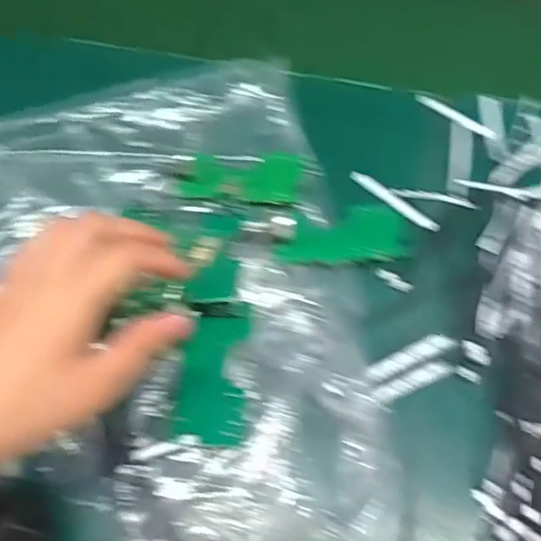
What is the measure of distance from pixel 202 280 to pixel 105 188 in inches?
4.44

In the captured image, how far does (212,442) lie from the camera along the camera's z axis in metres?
0.31

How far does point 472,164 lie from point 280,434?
0.23 m

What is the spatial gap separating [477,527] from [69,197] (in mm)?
313

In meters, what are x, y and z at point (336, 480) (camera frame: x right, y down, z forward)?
(0.033, 0.104, 0.291)

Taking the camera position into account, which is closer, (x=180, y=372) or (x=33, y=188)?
(x=180, y=372)

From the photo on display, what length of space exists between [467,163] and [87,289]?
0.902 ft

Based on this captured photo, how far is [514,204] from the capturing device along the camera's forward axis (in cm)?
37.9

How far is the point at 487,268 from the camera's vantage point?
1.185 ft

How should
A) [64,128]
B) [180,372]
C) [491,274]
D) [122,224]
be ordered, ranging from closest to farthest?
[122,224]
[180,372]
[491,274]
[64,128]

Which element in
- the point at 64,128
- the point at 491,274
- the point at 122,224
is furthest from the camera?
the point at 64,128

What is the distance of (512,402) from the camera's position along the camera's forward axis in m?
0.32

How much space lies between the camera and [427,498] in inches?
12.01

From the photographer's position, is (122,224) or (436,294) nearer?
(122,224)

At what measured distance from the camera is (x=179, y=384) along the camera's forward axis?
0.32m

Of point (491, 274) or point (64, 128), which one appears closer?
point (491, 274)

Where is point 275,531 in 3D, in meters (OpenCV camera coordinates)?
(0.002, 0.130, 0.293)

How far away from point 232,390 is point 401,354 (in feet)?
0.33

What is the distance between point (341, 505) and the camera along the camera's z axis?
285 mm

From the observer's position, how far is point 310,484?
0.30 meters

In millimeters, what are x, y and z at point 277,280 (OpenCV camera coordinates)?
(4, 6, 350)

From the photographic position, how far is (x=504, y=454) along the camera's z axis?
310 mm

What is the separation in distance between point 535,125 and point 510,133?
0.02 m
